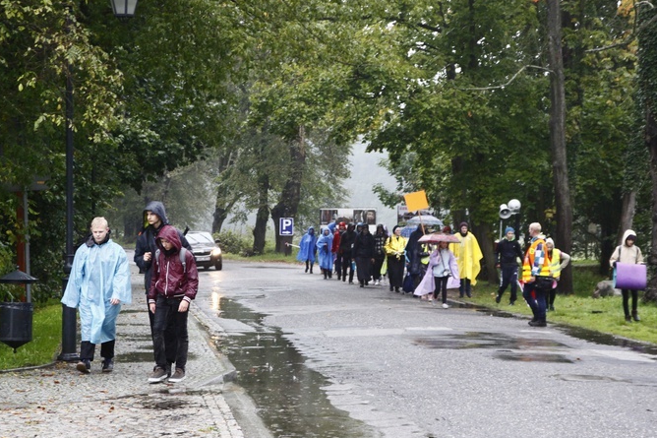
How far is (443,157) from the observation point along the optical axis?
3681cm

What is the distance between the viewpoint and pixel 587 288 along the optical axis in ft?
121

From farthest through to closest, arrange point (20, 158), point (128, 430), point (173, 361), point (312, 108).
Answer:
point (312, 108) → point (20, 158) → point (173, 361) → point (128, 430)

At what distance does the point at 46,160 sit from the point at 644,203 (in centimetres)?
2560

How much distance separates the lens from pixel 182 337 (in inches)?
469

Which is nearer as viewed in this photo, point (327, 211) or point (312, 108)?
point (312, 108)

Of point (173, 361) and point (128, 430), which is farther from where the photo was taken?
point (173, 361)

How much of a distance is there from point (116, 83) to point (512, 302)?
14.0 m

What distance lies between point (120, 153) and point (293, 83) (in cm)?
595

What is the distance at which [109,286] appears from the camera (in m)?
12.4

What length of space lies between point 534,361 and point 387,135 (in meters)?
19.2

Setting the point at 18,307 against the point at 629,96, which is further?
the point at 629,96

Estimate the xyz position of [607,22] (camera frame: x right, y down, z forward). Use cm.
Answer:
(886, -625, 3574)

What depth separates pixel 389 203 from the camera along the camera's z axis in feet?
188

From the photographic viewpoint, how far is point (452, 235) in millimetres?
26740

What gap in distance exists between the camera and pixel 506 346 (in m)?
15.1

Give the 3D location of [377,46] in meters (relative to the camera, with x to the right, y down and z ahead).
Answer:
(1.27, -4.49, 29.40)

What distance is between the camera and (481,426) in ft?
29.3

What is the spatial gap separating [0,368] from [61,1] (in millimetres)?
4299

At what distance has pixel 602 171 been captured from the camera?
34.2 meters

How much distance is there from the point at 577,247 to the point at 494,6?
20080 millimetres

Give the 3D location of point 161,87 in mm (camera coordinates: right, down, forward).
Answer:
(-2966, -2345, 20076)

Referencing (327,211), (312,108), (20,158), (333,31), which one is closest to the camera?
(20,158)
